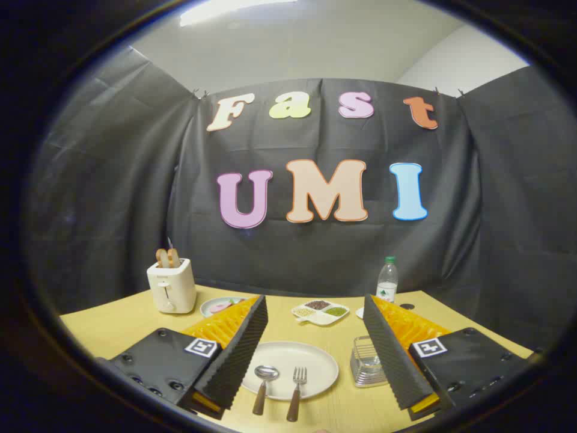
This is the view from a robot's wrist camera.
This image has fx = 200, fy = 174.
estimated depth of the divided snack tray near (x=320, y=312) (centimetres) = 58.7
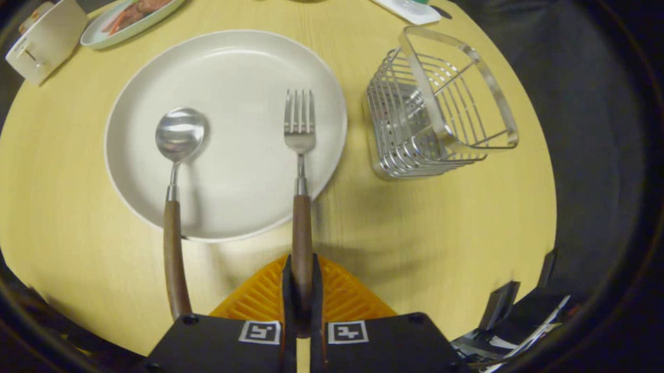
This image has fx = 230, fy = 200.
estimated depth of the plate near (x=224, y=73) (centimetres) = 19.1
